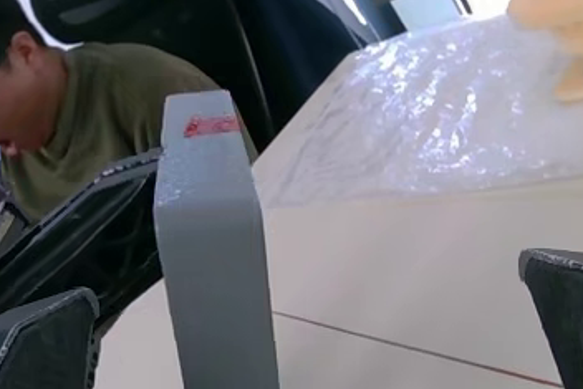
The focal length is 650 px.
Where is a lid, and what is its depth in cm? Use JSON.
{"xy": [219, 360], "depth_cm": 10.0}
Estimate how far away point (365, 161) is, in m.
0.580
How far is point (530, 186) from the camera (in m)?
0.417
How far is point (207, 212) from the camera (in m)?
0.089
